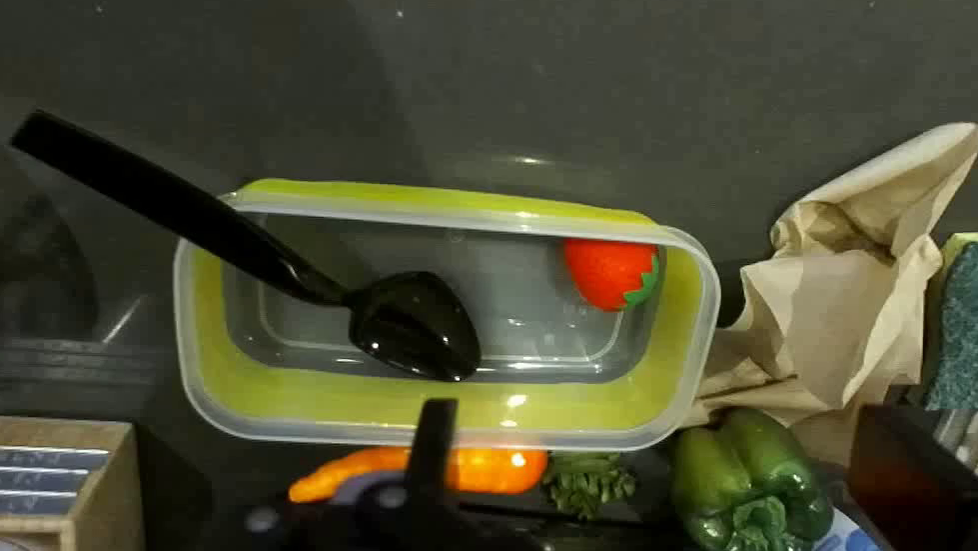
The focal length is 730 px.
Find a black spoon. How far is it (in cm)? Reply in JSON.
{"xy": [410, 321], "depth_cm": 36.3}
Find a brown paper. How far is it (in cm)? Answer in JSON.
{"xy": [814, 351], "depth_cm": 35.3}
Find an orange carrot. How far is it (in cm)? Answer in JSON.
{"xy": [486, 469], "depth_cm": 39.2}
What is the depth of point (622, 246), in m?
0.342
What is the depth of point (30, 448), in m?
0.363
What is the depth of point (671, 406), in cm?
36.9
